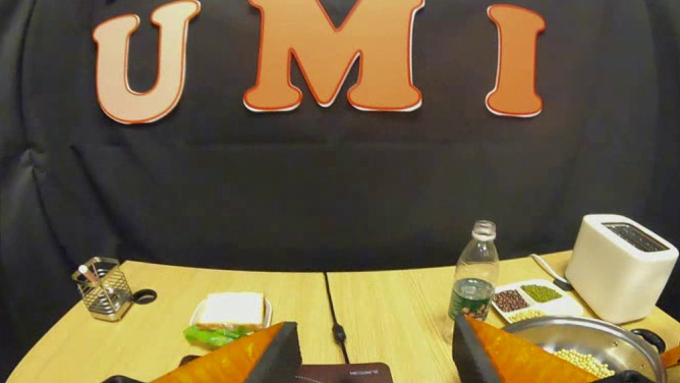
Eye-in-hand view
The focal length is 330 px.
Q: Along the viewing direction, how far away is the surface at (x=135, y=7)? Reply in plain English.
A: Looking through the camera, the surface at (x=135, y=7) is about 52.6cm away.
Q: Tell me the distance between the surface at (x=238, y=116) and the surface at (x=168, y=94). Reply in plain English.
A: The segment joining the surface at (x=238, y=116) and the surface at (x=168, y=94) has a length of 17.9cm.
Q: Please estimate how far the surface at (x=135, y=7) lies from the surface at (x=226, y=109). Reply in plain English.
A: Taking depth into account, the surface at (x=135, y=7) and the surface at (x=226, y=109) are 38.9cm apart.
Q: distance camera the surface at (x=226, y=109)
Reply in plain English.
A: The image puts the surface at (x=226, y=109) at a depth of 63.0cm.
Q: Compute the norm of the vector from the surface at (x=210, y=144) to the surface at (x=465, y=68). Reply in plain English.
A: In the real scene, the surface at (x=210, y=144) and the surface at (x=465, y=68) are separated by 56.6cm, point to point.
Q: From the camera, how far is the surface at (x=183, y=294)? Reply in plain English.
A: The camera sees the surface at (x=183, y=294) at a depth of 57.8cm.
